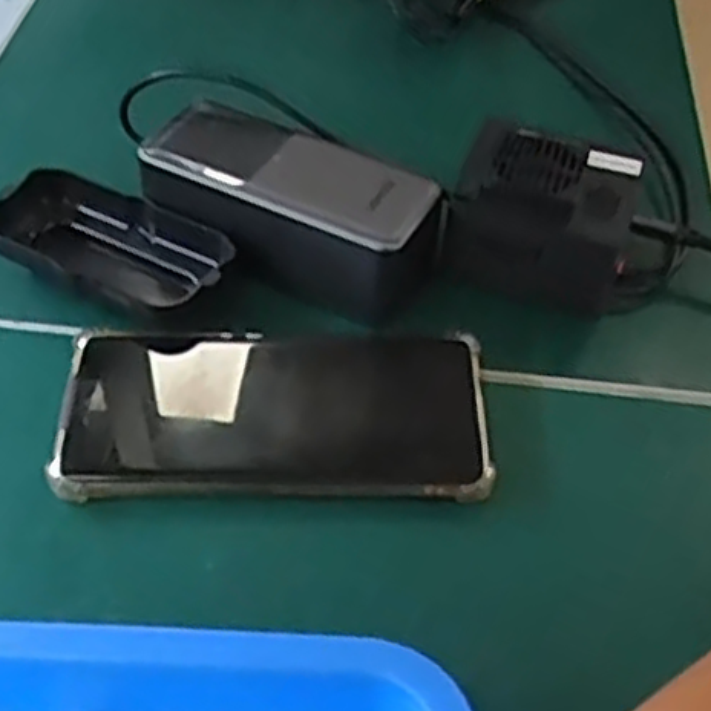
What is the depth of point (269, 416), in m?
0.399
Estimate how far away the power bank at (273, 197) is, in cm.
45.7
